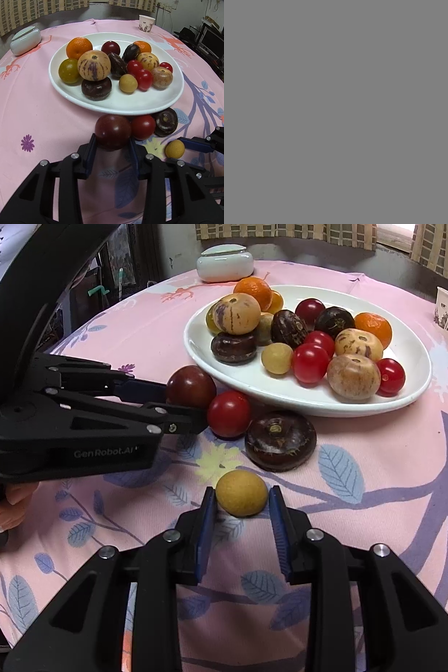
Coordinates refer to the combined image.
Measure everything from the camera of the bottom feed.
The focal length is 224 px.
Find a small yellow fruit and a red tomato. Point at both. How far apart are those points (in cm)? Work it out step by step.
Small yellow fruit: at (241, 493), depth ≈ 11.2 cm
Red tomato: at (229, 413), depth ≈ 13.9 cm
Gap in the image plane ≈ 4.4 cm
Depth gap = 13.9 - 11.2 = 2.7 cm
Straight-line distance = √(gap in the image plane² + depth gap²) = √(4.4² + 2.7²) = 5.2 cm
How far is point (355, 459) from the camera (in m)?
0.136
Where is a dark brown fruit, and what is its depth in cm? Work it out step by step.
Pixel: (279, 440)
Edge pixels: (244, 441), (316, 441)
Apparent size = 316 - 244 = 72 px
Physical size ≈ 4.3 cm
Distance = focal length × physical size / apparent size = 224 × 4.3 / 72 = 13.4 cm
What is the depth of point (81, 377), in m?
0.117
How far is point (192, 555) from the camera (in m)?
0.070
